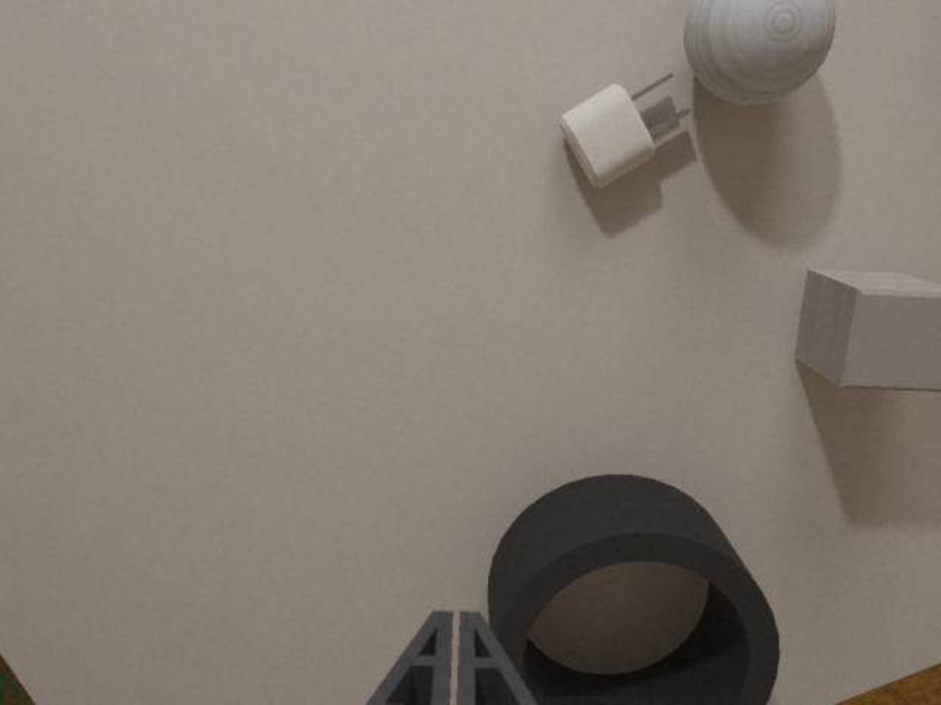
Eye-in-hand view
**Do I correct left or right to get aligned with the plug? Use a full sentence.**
With the gripper as reference, the plug sits to the right.

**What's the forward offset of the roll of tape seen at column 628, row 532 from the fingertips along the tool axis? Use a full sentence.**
The axial distance from the jaws to the roll of tape is 0.136 m.

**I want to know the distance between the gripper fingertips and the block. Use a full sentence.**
The gap between the jaw tips and the block is about 0.191 m.

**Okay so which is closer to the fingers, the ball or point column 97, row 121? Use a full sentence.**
Between point column 97, row 121 and the ball, the end-of-arm tool is nearest to the ball.

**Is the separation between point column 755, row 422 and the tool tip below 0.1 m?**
no

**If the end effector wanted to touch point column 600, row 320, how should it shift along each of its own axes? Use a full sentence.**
Measured from the fingertips in the gripper frame, point column 600, row 320 lies 0.048 m right, 0.011 m up and 0.183 m forward.

